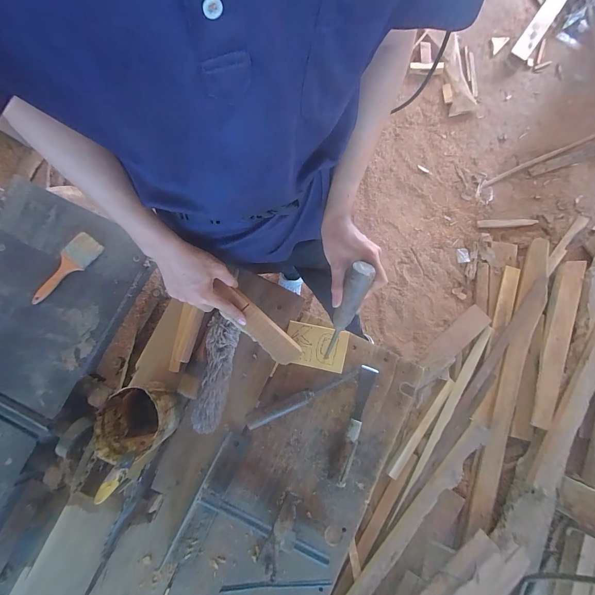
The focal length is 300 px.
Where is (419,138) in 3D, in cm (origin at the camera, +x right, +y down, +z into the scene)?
(66.5, -86.7, 164.3)

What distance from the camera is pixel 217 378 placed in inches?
22.73

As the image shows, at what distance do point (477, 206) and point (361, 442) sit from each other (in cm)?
152.4

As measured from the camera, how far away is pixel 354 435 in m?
0.583

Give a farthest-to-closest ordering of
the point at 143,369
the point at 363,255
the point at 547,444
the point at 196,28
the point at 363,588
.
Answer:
the point at 547,444, the point at 363,588, the point at 143,369, the point at 363,255, the point at 196,28

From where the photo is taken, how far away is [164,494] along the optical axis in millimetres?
589

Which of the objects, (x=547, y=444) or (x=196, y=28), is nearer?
(x=196, y=28)

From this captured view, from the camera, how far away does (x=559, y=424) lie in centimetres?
135.6

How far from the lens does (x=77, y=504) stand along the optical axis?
0.585 metres

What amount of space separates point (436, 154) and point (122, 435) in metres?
1.836

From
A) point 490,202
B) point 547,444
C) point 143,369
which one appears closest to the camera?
point 143,369

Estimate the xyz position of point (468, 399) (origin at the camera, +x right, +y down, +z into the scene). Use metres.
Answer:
(0.793, 0.472, 1.397)

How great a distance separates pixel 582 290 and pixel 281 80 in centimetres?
184.8

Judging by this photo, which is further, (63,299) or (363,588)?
(363,588)

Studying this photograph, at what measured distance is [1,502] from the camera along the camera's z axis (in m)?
0.632

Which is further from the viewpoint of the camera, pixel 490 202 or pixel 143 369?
pixel 490 202

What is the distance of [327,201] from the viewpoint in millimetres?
491

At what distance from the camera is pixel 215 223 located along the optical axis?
45.8 centimetres

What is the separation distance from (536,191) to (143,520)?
7.095 ft

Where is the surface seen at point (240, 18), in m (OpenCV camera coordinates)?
(-0.035, -0.170, 0.183)

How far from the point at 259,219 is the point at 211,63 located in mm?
248

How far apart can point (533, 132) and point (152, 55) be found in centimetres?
219.7

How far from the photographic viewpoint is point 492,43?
1718 millimetres
